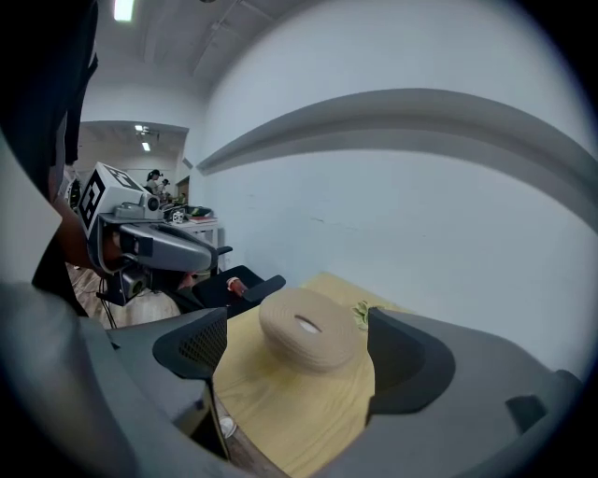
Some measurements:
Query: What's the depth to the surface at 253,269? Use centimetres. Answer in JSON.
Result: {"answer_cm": 115.3}
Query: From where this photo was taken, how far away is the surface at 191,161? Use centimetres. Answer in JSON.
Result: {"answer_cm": 161.8}
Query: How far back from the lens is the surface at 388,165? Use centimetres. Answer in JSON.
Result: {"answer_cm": 45.7}
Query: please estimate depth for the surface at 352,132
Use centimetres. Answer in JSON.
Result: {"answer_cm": 51.5}
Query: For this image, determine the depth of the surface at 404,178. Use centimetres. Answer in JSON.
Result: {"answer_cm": 42.9}
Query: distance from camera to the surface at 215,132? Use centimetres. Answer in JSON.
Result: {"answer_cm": 111.6}
